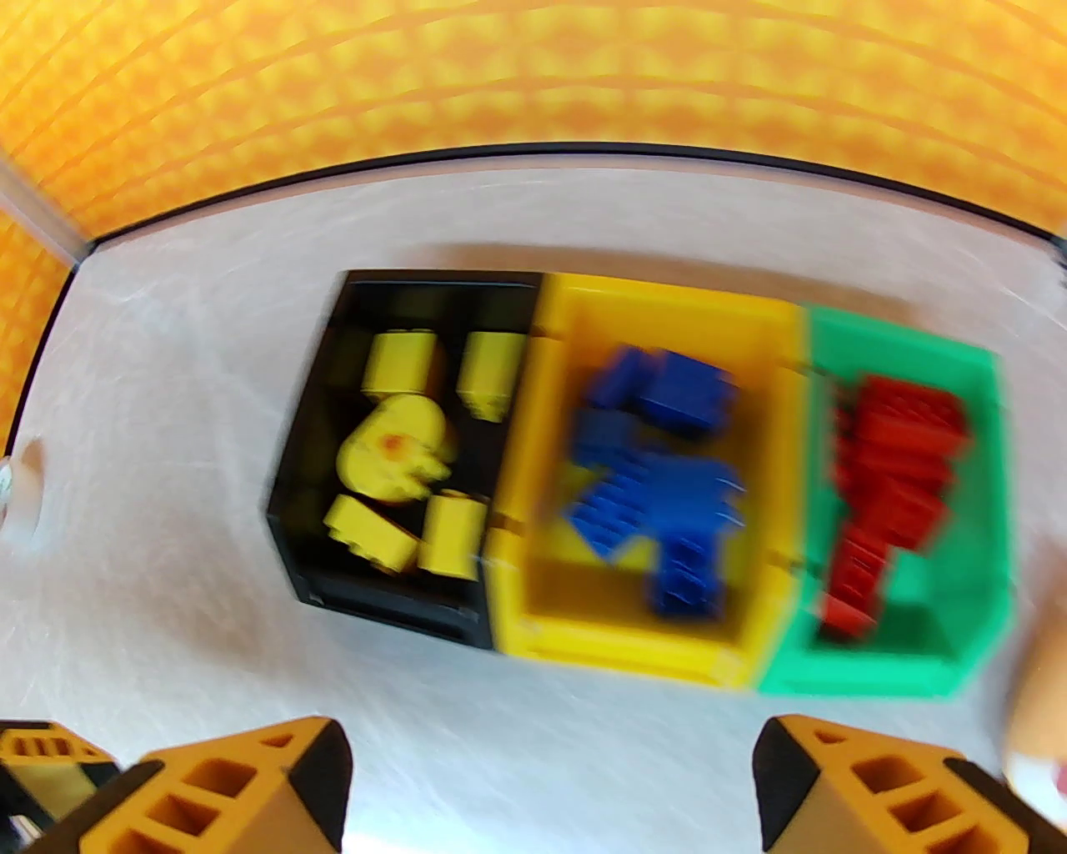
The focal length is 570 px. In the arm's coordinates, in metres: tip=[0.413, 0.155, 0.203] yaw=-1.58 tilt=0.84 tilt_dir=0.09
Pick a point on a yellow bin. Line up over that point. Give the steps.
Yellow bin: at (738, 330)
Where the gripper would land: (590, 685)
Gap right in the image ≈ 0.082 m
Gap up in the image ≈ 0.161 m
Image right, in the arm's axes = (cos(yaw), sin(yaw)) = (cos(-1.58), sin(-1.58)) = (-0.009, -1.000)
Image up, in the arm's axes = (-sin(yaw), cos(yaw)) = (1.000, -0.009)
Move = gap right × image right + gap up × image up = 0.082 × (-0.009, -1.000) + 0.161 × (1.000, -0.009) = (0.160, -0.083) m
New position = tip + move = (0.413, 0.155) + (0.160, -0.083) = (0.573, 0.072) m
Length of the move = √(0.160² + (-0.083)²) = 0.180 m
Lined up to begin with (within 0.02 m)? 0.180 ≥ 0.02, so no
